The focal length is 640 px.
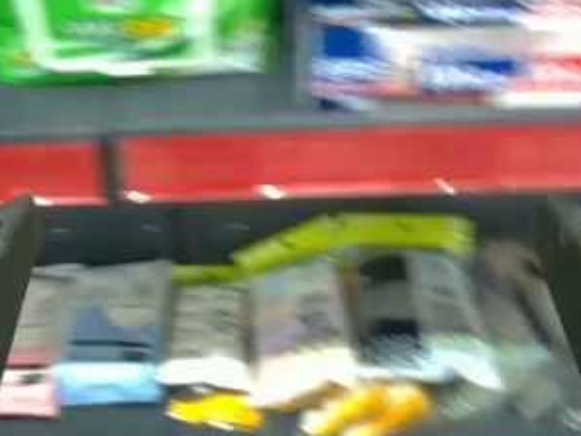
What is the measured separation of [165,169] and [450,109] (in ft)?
0.60

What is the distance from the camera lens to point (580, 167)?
0.43 m

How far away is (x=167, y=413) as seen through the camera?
27.60 inches

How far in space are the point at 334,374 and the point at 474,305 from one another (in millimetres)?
181

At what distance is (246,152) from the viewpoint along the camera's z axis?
39.8 centimetres

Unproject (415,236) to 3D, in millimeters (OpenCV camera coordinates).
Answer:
(147, 25, 800)

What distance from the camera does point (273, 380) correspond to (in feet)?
2.25

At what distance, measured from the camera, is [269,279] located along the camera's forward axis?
777mm

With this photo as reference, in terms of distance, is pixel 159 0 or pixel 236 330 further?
pixel 236 330

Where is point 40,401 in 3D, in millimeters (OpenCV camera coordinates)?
(-277, 203, 678)

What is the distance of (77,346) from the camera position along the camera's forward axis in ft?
2.35

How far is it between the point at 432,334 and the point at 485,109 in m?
0.32

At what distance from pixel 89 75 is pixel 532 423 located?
58.4 centimetres

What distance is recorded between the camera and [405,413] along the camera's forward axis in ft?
2.23

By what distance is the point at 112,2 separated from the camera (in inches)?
15.46

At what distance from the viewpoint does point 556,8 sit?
405mm

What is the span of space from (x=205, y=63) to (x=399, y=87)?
129mm

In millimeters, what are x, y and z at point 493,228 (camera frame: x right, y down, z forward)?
(262, 16, 873)

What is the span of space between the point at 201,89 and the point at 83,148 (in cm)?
8.8

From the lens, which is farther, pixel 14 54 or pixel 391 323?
pixel 391 323
